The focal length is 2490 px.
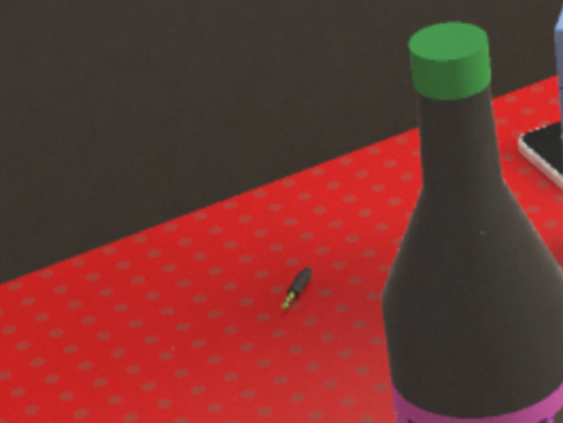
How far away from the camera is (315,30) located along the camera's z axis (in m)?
1.771

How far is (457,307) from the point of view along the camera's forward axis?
974 mm

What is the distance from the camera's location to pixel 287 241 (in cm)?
140.8

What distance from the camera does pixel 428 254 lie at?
3.204 feet
